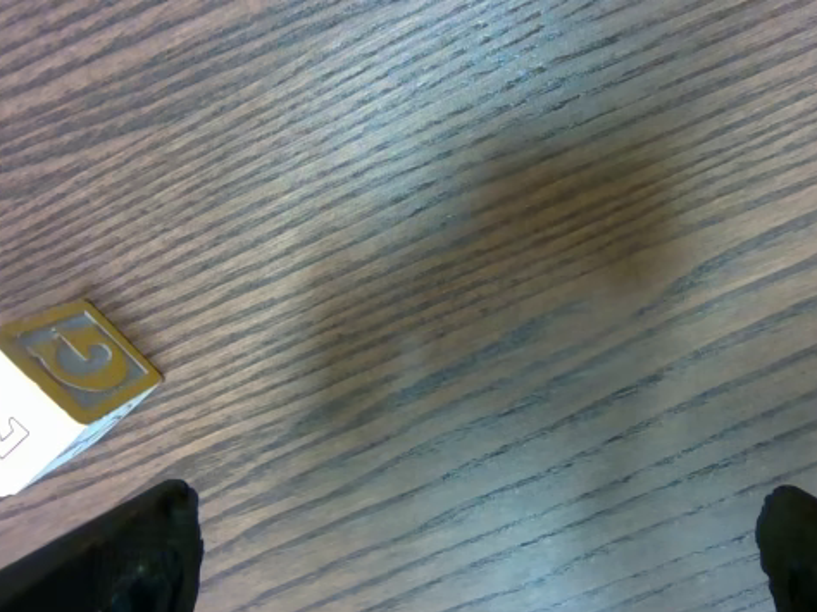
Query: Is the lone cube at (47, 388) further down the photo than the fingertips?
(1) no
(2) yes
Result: 1
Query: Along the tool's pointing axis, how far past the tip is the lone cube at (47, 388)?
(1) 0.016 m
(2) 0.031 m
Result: 2
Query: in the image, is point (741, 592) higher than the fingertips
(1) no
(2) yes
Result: 1
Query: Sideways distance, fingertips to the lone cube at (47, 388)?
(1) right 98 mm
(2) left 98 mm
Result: 2
